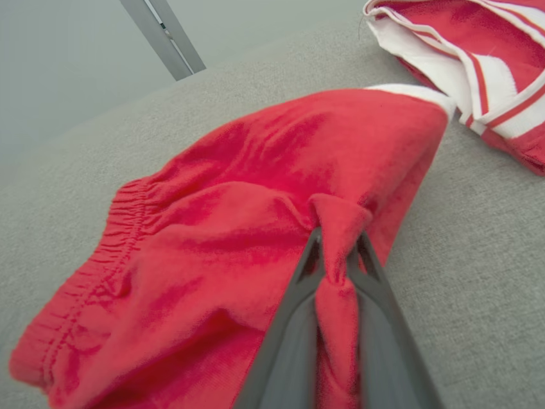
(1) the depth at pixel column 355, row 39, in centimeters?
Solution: 29.2 centimeters
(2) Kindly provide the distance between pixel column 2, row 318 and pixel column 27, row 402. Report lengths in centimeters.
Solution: 7.2 centimeters
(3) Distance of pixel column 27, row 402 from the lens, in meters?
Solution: 0.181 meters
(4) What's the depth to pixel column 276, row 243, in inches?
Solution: 4.5 inches
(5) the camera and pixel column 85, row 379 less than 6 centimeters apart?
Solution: no
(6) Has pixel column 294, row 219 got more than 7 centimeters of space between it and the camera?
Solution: yes
